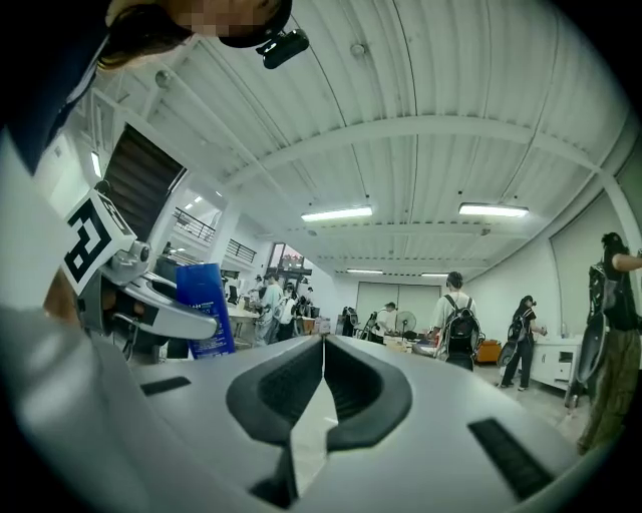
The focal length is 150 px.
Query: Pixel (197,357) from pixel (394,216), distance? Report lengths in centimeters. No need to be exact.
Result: 305 centimeters
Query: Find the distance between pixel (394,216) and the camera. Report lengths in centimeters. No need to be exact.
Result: 262 centimeters
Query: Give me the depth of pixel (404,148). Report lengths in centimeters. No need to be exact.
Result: 140 centimeters
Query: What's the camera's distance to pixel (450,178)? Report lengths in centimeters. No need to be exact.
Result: 154 centimeters
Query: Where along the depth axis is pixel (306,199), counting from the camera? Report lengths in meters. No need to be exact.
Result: 2.66 meters
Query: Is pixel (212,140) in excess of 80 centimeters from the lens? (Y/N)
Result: Y
